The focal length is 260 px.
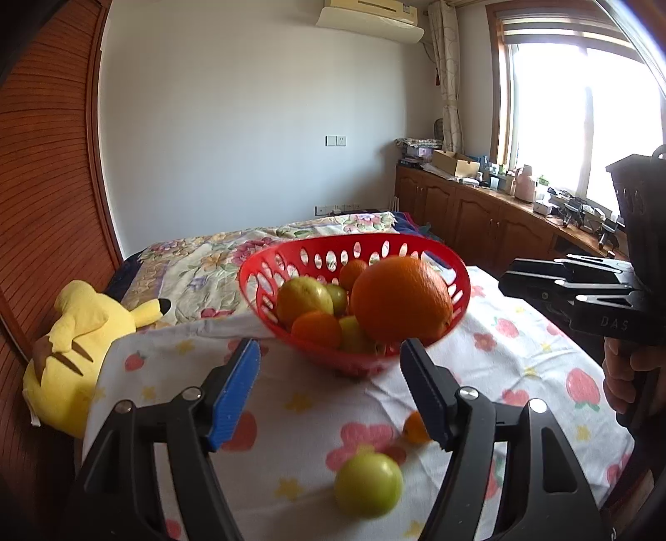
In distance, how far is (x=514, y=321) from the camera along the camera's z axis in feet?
1.062

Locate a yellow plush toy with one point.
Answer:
(79, 350)

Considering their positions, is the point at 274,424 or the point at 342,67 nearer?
the point at 274,424

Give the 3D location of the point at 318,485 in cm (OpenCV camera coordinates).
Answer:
(-1.0, 17.2, 15.7)

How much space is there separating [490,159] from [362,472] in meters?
2.095

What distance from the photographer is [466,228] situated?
151.7 cm

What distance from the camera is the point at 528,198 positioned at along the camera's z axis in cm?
118.6

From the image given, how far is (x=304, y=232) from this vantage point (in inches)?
49.67

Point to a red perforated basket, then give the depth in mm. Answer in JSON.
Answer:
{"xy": [291, 266], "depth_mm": 347}

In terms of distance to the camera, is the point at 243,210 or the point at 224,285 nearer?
the point at 224,285

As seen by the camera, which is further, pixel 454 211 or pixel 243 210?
pixel 243 210

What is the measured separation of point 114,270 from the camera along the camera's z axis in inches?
33.43

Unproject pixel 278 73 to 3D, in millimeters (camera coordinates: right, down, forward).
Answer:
(-389, -1501, 1432)

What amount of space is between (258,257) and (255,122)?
178.6 centimetres

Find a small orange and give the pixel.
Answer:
(416, 427)

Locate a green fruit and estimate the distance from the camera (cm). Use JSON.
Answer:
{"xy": [369, 483], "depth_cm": 12.6}

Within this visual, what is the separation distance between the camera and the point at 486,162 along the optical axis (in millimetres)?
1503

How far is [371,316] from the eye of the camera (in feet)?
0.646

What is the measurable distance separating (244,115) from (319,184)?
0.845 m

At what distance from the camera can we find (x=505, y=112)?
4.199 ft

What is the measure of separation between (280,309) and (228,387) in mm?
179
